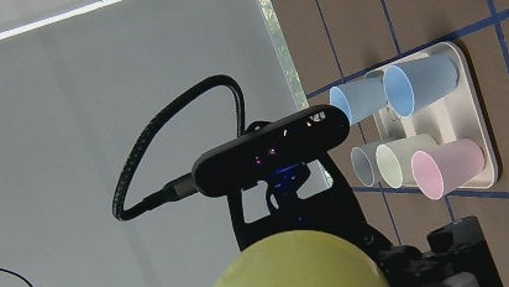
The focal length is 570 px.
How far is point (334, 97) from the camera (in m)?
1.026
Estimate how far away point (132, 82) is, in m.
1.959
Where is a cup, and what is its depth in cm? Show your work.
Location: (449, 166)
Opposite edges: (415, 178), (485, 160)
Span in the image = √((485 - 415)² + (178 - 160)²) = 72 px
Actual span ≈ 10.1 cm
Depth = focal length × actual span / span in the image = 570 × 10.1 / 72 = 80.0 cm
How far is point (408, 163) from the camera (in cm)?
92.9
